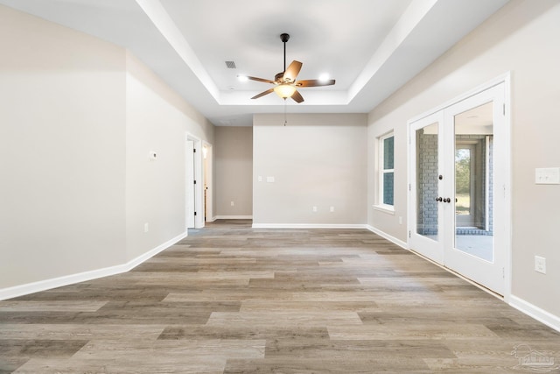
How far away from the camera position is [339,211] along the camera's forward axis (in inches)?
234

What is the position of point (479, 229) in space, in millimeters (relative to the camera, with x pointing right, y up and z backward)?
(2137, -458, -2689)

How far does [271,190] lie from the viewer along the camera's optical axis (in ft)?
19.7

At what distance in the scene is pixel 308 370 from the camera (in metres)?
1.44

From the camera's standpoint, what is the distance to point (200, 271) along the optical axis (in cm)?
304

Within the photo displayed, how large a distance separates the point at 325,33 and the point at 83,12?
2638 mm

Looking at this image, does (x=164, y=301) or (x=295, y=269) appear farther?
(x=295, y=269)

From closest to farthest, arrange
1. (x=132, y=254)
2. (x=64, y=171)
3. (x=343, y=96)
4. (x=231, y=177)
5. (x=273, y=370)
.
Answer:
1. (x=273, y=370)
2. (x=64, y=171)
3. (x=132, y=254)
4. (x=343, y=96)
5. (x=231, y=177)

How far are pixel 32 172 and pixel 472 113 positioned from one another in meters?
4.55

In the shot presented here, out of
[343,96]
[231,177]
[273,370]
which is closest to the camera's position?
[273,370]

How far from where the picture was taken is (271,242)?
4.54 metres

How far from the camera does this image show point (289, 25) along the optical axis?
10.1ft

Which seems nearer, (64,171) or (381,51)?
(64,171)

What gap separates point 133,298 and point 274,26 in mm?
3366

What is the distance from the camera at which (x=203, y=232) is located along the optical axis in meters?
5.45

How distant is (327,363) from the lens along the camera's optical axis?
150cm

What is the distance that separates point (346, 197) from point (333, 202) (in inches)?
12.4

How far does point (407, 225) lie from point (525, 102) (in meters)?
2.39

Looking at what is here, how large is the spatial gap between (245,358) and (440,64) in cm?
384

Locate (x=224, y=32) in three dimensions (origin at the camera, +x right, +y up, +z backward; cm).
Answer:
(-71, 198, -324)

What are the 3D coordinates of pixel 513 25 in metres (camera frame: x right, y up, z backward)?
(2.03, 1.40, -2.19)

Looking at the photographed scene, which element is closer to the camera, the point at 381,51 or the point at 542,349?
the point at 542,349

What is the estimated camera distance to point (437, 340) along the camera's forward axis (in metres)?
1.72
